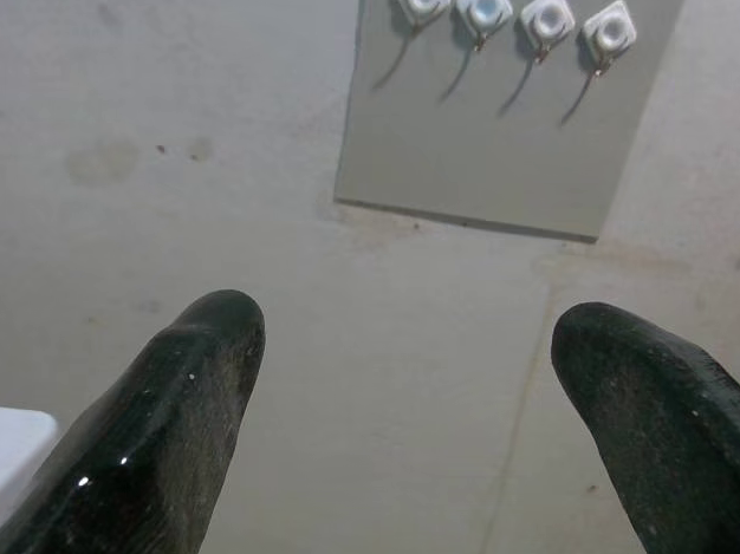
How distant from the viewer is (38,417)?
32.9cm

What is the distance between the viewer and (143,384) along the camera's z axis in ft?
0.214

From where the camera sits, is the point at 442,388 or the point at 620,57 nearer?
the point at 620,57

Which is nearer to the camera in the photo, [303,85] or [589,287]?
[303,85]

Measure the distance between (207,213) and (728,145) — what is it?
55.0cm

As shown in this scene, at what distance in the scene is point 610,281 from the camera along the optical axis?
1.779 feet

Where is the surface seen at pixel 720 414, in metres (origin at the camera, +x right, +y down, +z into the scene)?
(0.045, 0.018, 0.061)

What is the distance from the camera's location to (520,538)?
0.668m

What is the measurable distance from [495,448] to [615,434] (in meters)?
0.581

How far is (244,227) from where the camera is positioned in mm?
511

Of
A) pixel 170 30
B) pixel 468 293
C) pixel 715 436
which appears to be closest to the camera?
pixel 715 436

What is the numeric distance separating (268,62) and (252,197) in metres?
0.132

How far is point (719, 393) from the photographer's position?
0.064m

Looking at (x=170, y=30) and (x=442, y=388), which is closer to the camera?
(x=170, y=30)

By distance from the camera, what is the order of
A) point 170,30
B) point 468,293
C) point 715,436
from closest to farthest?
1. point 715,436
2. point 170,30
3. point 468,293

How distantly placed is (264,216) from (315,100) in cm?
12.8

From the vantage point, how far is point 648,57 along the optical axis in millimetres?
460

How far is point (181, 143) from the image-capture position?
48.1 cm

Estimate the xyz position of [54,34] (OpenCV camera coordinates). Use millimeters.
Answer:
(-289, -223, 445)

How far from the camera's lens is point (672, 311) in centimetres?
55.9

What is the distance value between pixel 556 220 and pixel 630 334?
0.467 m

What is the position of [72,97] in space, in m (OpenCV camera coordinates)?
(-0.285, -0.172, 0.464)

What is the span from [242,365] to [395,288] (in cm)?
45.2
